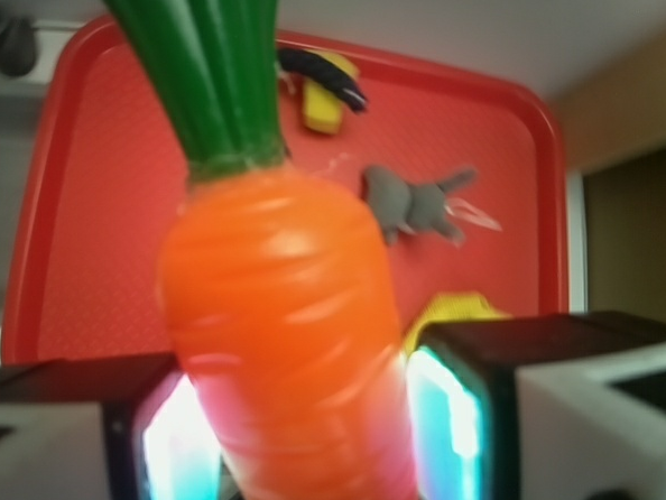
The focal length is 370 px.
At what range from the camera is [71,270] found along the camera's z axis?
0.236m

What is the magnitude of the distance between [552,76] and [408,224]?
20.0 cm

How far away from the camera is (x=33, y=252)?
223 millimetres

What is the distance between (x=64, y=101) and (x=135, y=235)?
0.107 meters

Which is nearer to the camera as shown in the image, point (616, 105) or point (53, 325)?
point (53, 325)

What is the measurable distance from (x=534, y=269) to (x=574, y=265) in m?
0.053

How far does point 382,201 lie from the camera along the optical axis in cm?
26.8

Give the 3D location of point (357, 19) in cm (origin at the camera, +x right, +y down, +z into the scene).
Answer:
(1.9, -17.6, 27.5)

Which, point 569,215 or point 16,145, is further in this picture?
point 569,215

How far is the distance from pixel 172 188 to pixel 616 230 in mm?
375

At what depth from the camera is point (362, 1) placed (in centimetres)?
26.0

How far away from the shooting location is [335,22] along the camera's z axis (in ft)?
0.908

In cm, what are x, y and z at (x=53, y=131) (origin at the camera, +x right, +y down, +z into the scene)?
(-18.9, -8.1, 22.9)

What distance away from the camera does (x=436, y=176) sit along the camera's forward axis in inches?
12.12

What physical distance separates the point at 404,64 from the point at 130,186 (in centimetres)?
23.4

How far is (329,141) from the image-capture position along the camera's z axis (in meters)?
0.288

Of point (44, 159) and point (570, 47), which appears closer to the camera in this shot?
point (44, 159)

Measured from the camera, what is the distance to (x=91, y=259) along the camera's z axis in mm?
240

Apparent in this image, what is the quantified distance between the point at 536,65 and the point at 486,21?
0.071 metres

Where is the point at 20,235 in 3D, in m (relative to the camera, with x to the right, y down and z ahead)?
(-0.203, -0.009, 0.218)

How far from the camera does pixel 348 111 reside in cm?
29.5
